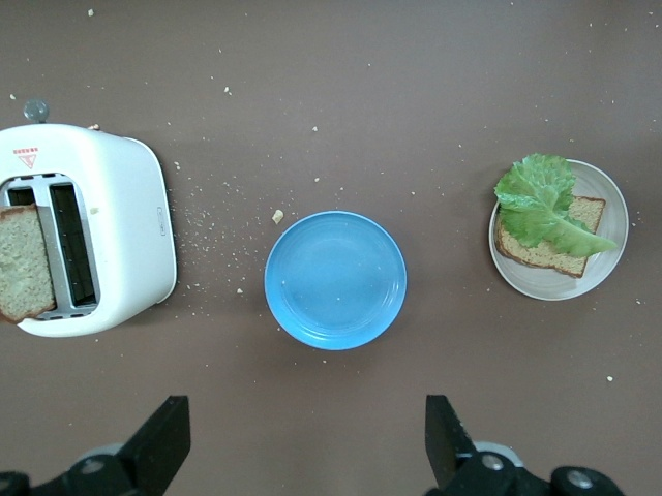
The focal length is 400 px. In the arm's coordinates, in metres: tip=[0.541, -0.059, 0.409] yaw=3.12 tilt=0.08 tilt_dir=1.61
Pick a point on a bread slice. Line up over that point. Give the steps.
Bread slice: at (26, 284)
Spot straight below the gripper: (325, 248)
Gap right in the image ≈ -0.287 m
Gap up in the image ≈ 0.000 m
Image right, in the arm's axes = (cos(yaw), sin(yaw)) = (cos(3.12), sin(3.12)) = (-1.000, 0.022)
Image up, in the arm's axes = (-sin(yaw), cos(yaw)) = (-0.022, -1.000)
Move = gap right × image right + gap up × image up = -0.287 × (-1.000, 0.022) + 0.000 × (-0.022, -1.000) = (0.287, -0.006) m
New position = tip + move = (0.541, -0.059) + (0.287, -0.006) = (0.828, -0.065) m
Distance to move = √(0.287² + (-0.006)²) = 0.287 m
Lined up to begin with (within 0.02 m)? 0.287 ≥ 0.02, so no
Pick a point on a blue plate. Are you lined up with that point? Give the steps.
Blue plate: at (334, 273)
Spot straight below the gripper: (325, 248)
Gap right in the image ≈ 0.012 m
Gap up in the image ≈ -0.036 m
Image right, in the arm's axes = (cos(yaw), sin(yaw)) = (cos(3.12), sin(3.12)) = (-1.000, 0.022)
Image up, in the arm's axes = (-sin(yaw), cos(yaw)) = (-0.022, -1.000)
Move = gap right × image right + gap up × image up = 0.012 × (-1.000, 0.022) + (-0.036) × (-0.022, -1.000) = (-0.011, 0.036) m
New position = tip + move = (0.541, -0.059) + (-0.011, 0.036) = (0.530, -0.023) m
Distance to move = √((-0.011)² + 0.036²) = 0.038 m
Lined up (within 0.02 m)? 0.038 ≥ 0.02, so no
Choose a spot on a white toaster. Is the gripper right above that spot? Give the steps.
White toaster: at (95, 185)
Spot straight below the gripper: (325, 248)
Gap right in the image ≈ -0.228 m
Gap up in the image ≈ 0.093 m
Image right, in the arm's axes = (cos(yaw), sin(yaw)) = (cos(3.12), sin(3.12)) = (-1.000, 0.022)
Image up, in the arm's axes = (-sin(yaw), cos(yaw)) = (-0.022, -1.000)
Move = gap right × image right + gap up × image up = -0.228 × (-1.000, 0.022) + 0.093 × (-0.022, -1.000) = (0.226, -0.098) m
New position = tip + move = (0.541, -0.059) + (0.226, -0.098) = (0.767, -0.157) m
Distance to move = √(0.226² + (-0.098)²) = 0.246 m
Lined up (within 0.02 m)? 0.246 ≥ 0.02, so no
